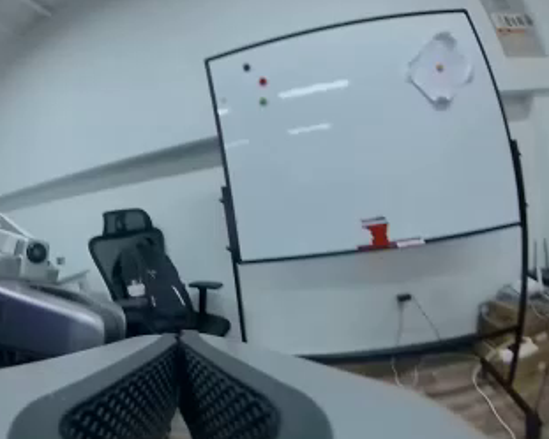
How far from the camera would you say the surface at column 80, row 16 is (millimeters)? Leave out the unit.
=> 1512
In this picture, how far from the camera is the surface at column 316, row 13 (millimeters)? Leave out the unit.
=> 1382
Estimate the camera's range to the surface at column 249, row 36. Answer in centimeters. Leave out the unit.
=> 143.4
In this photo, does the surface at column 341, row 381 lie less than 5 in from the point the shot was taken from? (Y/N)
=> Y
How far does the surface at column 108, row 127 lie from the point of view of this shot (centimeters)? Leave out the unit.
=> 156.6
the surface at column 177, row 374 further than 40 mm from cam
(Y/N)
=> Y
